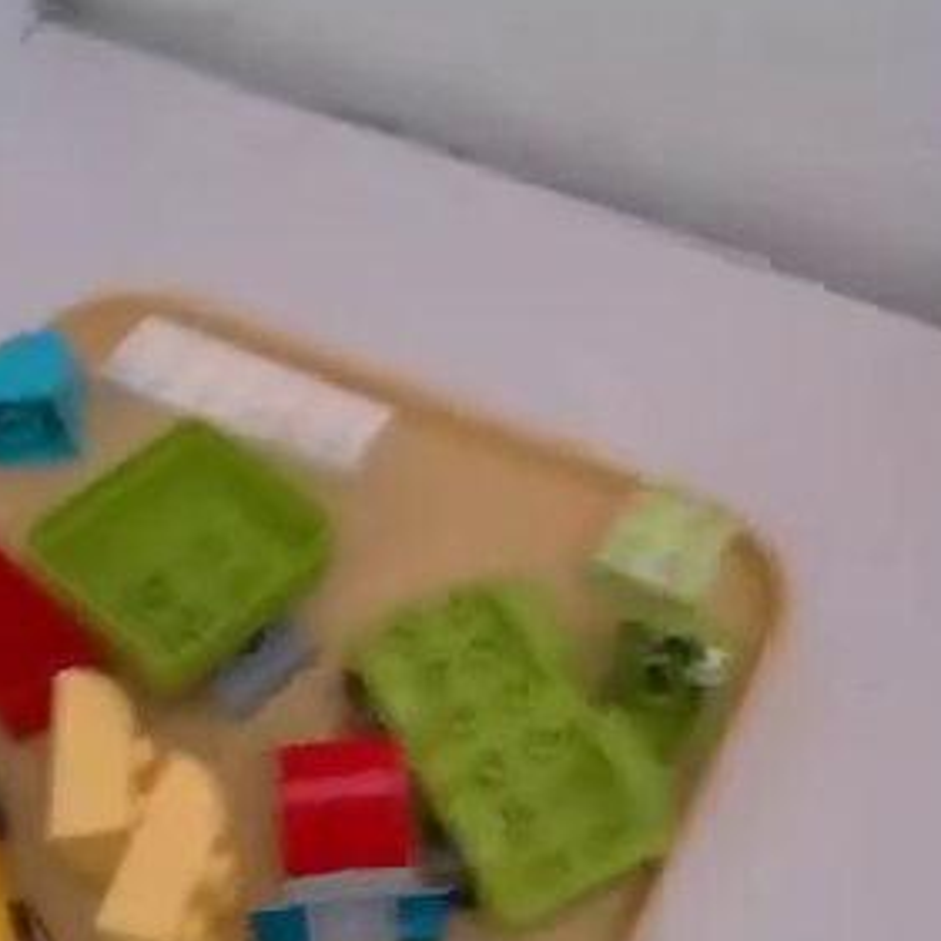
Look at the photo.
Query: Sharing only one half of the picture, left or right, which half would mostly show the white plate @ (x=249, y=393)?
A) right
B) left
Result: B)
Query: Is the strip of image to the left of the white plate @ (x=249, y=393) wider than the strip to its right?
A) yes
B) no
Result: B)
